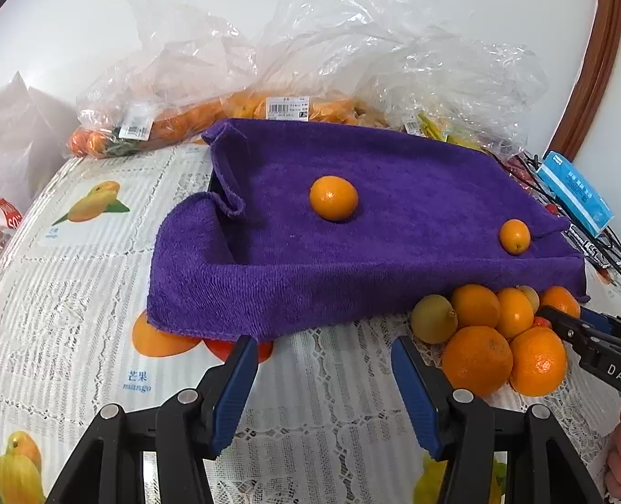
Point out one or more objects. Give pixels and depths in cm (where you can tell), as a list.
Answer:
- lace tablecloth (307,456)
- purple towel (375,227): 21.3 cm

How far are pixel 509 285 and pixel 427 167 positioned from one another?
193mm

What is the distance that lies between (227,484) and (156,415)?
0.059m

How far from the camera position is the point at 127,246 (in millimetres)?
174

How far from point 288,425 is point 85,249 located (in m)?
0.192

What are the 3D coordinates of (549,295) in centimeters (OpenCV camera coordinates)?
(18.9, 3.1, 16.1)

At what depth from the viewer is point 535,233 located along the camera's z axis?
0.227 meters

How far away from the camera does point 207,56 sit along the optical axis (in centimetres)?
20.2

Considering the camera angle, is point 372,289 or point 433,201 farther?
point 433,201

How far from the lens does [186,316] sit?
13.2 centimetres

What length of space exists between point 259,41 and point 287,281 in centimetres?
22.2

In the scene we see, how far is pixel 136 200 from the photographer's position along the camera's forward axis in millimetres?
211

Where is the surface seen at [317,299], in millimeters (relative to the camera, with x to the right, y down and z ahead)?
(3, 23, 134)

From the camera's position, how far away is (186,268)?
4.83 inches

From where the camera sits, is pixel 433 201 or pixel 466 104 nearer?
pixel 433 201

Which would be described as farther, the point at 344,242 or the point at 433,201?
the point at 433,201

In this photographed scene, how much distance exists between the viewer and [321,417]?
11.5 centimetres

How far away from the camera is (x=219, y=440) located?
0.204ft
